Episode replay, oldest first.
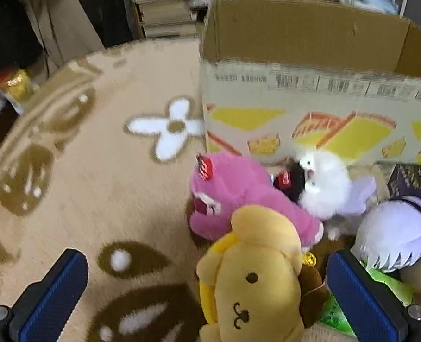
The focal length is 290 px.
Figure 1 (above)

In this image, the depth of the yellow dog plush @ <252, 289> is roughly 15.5 cm.
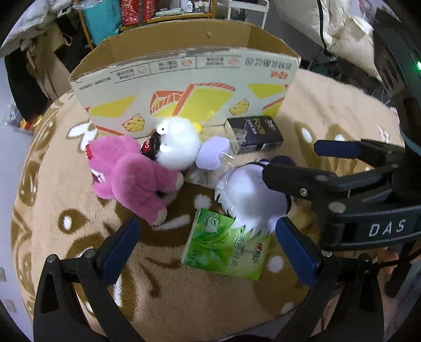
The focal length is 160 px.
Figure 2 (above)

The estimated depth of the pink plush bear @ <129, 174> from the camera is 13.7 cm.
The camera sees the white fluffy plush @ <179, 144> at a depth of 15.5 cm.
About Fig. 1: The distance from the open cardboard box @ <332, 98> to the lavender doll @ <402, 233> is 11.1 cm.
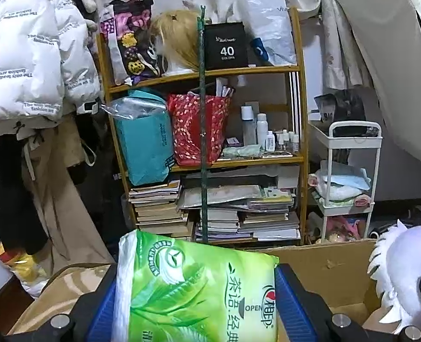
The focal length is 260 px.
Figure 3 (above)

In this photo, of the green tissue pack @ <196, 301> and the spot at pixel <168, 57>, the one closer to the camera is the green tissue pack @ <196, 301>.
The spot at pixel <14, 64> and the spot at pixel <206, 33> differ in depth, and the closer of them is the spot at pixel <14, 64>.
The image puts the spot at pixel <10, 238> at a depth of 74.2 cm.
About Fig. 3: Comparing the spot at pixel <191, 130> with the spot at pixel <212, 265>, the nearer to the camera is the spot at pixel <212, 265>.
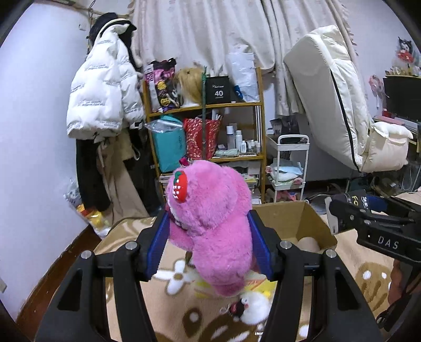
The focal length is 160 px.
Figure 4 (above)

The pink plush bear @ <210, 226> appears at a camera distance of 9.4 cm.
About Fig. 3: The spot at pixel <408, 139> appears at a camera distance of 73.9 cm.
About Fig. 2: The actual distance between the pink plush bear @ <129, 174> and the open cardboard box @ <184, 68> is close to 10.8 cm.
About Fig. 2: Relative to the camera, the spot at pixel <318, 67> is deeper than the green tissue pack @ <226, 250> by 74.1 cm.
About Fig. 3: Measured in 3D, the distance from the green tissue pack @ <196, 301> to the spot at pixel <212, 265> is 1.6 cm.
